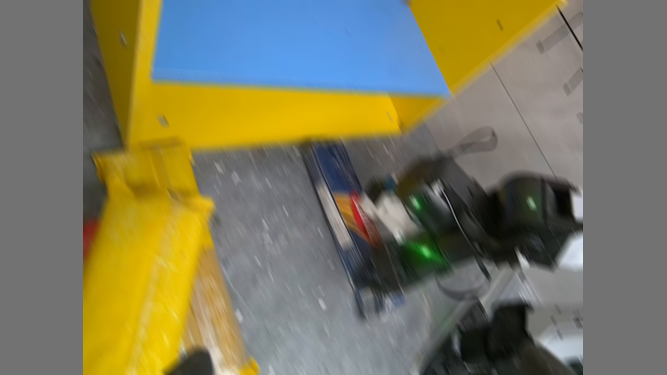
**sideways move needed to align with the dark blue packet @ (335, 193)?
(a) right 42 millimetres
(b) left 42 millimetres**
(b)

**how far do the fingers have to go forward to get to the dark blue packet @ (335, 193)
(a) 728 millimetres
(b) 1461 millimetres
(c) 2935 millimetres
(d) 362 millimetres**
(d)

